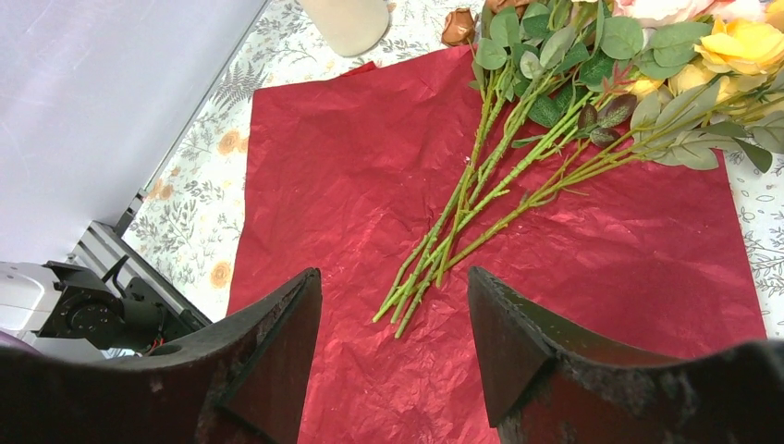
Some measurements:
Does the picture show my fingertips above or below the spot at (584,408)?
Above.
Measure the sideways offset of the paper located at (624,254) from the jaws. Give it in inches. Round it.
Right by 8 in.
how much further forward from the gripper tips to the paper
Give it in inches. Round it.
Around 5 in.
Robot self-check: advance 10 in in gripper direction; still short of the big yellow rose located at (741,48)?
No.
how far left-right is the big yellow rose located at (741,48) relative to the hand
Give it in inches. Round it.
Right by 11 in.
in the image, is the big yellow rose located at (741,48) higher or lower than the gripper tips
Higher.
